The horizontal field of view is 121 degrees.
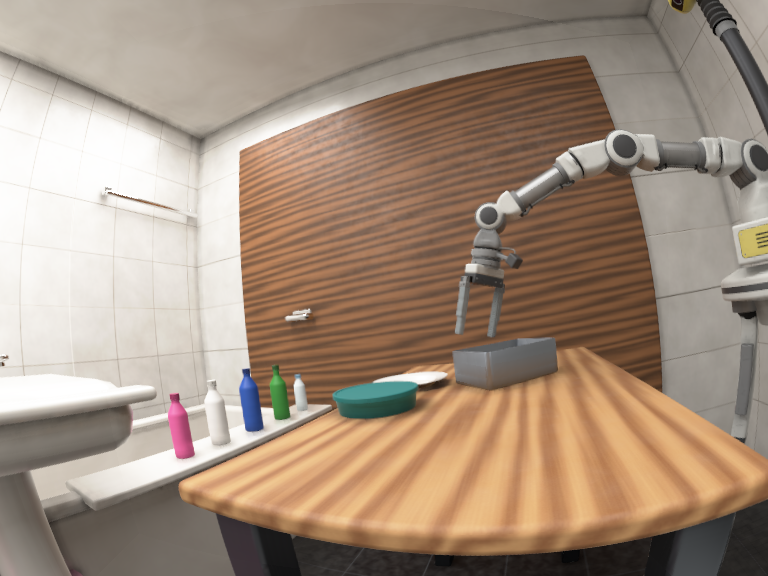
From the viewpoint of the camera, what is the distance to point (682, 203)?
52.36 inches

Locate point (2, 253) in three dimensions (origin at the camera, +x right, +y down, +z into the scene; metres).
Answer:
(-1.823, -0.165, 1.037)

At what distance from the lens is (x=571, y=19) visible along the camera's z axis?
1526 mm

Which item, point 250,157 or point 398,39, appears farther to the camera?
point 250,157

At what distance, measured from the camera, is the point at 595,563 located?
2.831 feet

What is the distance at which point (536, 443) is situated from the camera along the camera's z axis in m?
0.366

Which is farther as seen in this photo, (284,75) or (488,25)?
(284,75)

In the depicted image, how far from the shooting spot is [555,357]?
74.6 centimetres

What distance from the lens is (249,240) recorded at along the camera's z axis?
2.125 metres

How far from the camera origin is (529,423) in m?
0.442

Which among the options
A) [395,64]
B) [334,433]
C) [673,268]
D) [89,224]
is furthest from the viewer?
[395,64]

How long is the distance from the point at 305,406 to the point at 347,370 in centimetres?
29.3

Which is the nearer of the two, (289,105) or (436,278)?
(436,278)

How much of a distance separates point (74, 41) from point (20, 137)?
58.0 cm

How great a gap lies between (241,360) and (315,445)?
190.0 cm

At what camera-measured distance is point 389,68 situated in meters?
1.920

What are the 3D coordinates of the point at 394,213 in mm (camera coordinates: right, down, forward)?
(53, -375, 1799)

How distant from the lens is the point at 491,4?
1.477 m

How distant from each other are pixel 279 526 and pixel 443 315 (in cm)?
146.2

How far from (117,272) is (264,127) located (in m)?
1.347

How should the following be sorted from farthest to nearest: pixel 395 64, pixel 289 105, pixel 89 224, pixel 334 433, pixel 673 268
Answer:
pixel 289 105
pixel 395 64
pixel 89 224
pixel 673 268
pixel 334 433

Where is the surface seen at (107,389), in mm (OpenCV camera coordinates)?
(-556, 204, 562)

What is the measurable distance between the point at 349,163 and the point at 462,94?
723 mm
